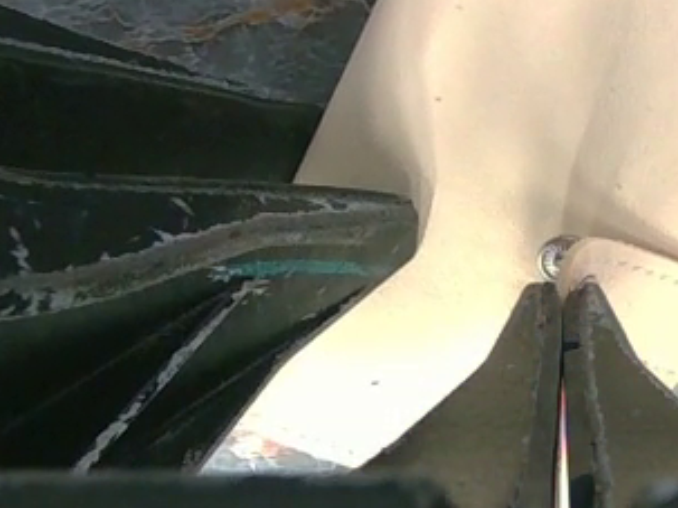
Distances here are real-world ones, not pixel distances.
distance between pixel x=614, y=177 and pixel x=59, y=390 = 0.08 m.
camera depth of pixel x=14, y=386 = 0.11 m.
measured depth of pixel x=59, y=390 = 0.12 m.
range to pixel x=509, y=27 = 0.14 m.
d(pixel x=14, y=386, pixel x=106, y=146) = 0.04 m.
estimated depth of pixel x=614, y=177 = 0.15 m.
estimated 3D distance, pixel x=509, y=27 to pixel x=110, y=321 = 0.07 m.
